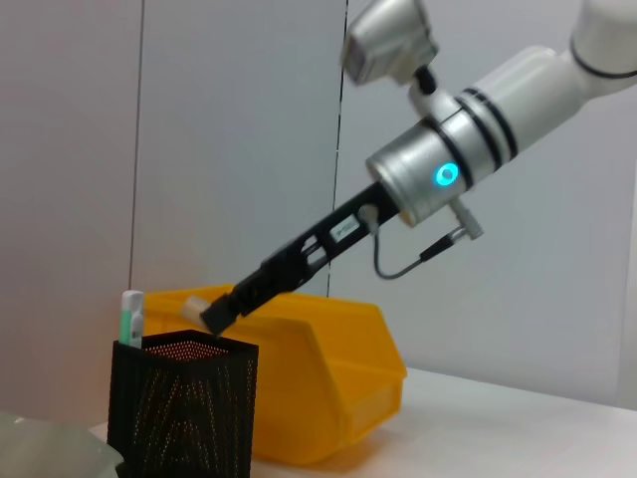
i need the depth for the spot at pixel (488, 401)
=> about 71.4cm
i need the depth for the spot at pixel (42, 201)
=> about 49.0cm
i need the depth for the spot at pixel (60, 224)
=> about 50.5cm
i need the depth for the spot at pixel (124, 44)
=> about 55.0cm
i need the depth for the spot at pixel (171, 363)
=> about 37.6cm
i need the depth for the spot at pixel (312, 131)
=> about 84.2cm
